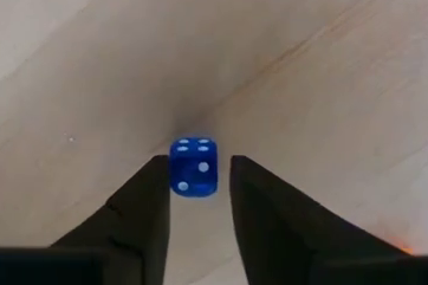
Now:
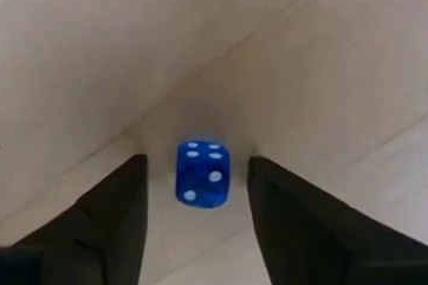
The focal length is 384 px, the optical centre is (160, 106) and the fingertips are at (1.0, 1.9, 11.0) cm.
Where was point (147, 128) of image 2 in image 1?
[208, 126]
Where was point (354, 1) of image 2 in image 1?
[408, 5]
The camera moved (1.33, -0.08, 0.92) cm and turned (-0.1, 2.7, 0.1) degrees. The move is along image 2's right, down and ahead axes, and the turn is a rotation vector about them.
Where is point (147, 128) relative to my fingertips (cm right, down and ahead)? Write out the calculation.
Match in image 1: (208, 126)
Lens distortion: small
Corrected for the turn = (208, 126) rotated by (0.1, -2.7, -0.1) degrees = (190, 125)
Parallax in x = 190 − 147 = 43 px
Pixels from centre = 190 − 160 = 30 px
Depth = (focal length × move right − pixels from centre × move ahead) ÷ parallax = (384 × 1.33 − 30 × 0.92) ÷ 43 = (510.72 − 27.6) ÷ 43 = 483.12 ÷ 43 = 11.2 cm
Right of the camera = (x − centre x) × depth ÷ focal length = (147 − 160) × 11.2 ÷ 384 = -0.4 cm
Down from the camera = (y − centre y) × depth ÷ focal length = (128 − 106) × 11.2 ÷ 384 = 0.6 cm
From the fingertips = (right, down, depth) − fingertips = (-0.4, 0.6, 11.2) − (1.0, 1.9, 11.0) = (-1.4, -1.3, 0.2) cm
Between the fingers? maybe
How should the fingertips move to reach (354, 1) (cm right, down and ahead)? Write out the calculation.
Match in image 1: (408, 5)
Lens distortion: small
Corrected for the turn = (408, 5) rotated by (0.1, -2.7, -0.1) degrees = (383, 7)
Parallax in x = 383 − 354 = 29 px
Pixels from centre = 383 − 160 = 223 px
Depth = (focal length × move right − pixels from centre × move ahead) ÷ parallax = (384 × 1.33 − 223 × 0.92) ÷ 29 = (510.72 − 205.16) ÷ 29 = 305.56 ÷ 29 = 10.5 cm
Right of the camera = (x − centre x) × depth ÷ focal length = (354 − 160) × 10.5 ÷ 384 = 5.3 cm
Down from the camera = (y − centre y) × depth ÷ focal length = (1 − 106) × 10.5 ÷ 384 = -2.9 cm
From the fingertips = (right, down, depth) − fingertips = (5.3, -2.9, 10.5) − (1.0, 1.9, 11.0) = (4.3, -4.8, -0.5) cm
Between the fingers? no
